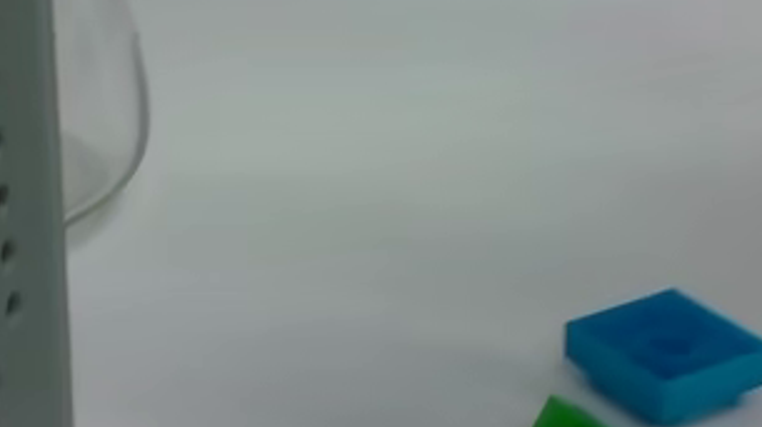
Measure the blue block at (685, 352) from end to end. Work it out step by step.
True size ≈ 3.5 cm
Edges: (594, 383), (748, 332)
Size in the image = √((748 − 594)² + (383 − 332)²) = 162 px
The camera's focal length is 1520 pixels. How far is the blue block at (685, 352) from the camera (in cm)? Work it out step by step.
Distance = focal length × true size / size in the image = 1520 × 3.5 / 162 = 32.8 cm
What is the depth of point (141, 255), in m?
0.41
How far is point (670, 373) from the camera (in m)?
0.32
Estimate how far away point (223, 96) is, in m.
0.52
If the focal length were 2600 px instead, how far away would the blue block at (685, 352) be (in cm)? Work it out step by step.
Distance = focal length × true size / size in the image = 2600 × 3.5 / 162 = 56.2 cm
